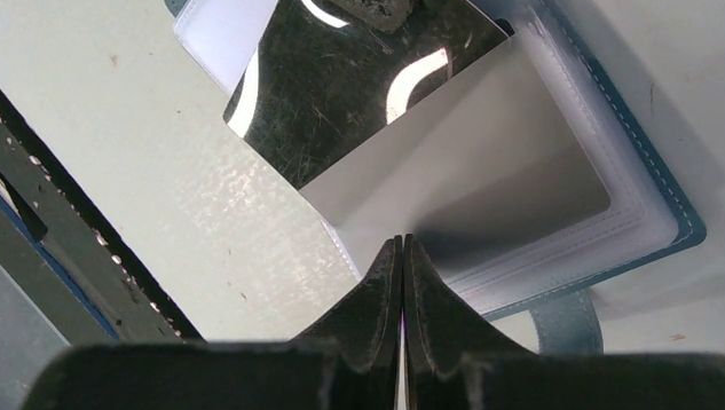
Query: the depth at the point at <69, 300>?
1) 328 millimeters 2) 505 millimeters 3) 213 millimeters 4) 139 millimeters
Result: 1
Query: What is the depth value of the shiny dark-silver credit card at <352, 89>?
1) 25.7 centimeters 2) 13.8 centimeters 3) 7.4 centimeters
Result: 2
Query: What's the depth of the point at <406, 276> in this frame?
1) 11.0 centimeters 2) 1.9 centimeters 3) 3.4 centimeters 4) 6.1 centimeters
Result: 1
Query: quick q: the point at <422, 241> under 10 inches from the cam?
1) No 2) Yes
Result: 2
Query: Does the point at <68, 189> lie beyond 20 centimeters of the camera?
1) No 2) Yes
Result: 2
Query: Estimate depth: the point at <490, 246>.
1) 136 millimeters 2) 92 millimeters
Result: 1
